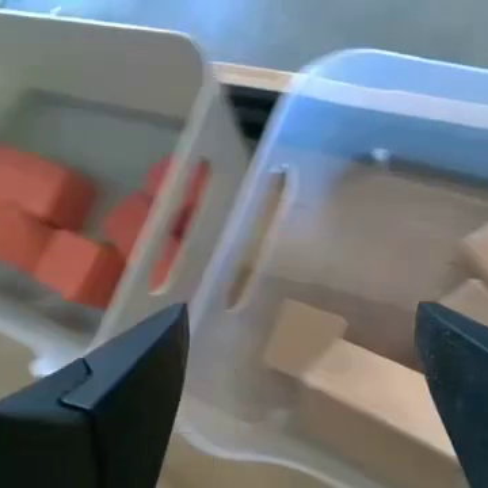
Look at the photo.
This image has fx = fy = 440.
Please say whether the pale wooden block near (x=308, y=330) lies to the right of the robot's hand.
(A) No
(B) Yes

B

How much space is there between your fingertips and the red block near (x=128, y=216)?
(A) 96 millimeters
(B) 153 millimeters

B

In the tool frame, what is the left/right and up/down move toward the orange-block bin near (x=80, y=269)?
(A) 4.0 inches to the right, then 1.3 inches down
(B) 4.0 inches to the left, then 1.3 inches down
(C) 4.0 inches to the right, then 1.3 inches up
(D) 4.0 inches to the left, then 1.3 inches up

B

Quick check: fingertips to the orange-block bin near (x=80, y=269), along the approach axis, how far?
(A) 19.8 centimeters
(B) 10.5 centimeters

B

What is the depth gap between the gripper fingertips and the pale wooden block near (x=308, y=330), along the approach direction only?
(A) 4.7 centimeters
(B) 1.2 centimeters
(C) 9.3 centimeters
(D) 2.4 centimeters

C

